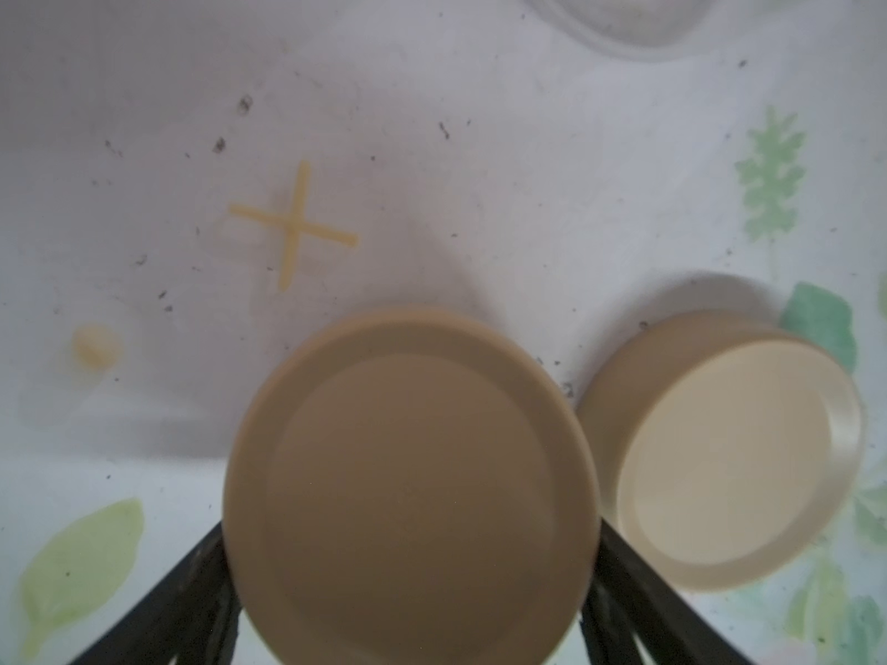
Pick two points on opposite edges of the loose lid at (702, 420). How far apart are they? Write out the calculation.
Actual size ≈ 8.7 cm
Opposite edges: (630, 342), (813, 539)
Size in the image = √((813 - 630)² + (539 - 342)²) = 269 px
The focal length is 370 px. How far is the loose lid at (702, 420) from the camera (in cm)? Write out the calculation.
Distance = focal length · actual size / size in the image = 370 · 8.7 / 269 = 12.0 cm
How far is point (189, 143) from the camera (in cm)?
9.2
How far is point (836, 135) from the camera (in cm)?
10.7
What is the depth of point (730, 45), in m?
0.098
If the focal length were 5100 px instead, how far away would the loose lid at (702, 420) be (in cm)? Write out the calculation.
Distance = focal length · actual size / size in the image = 5100 · 8.7 / 269 = 164.9 cm
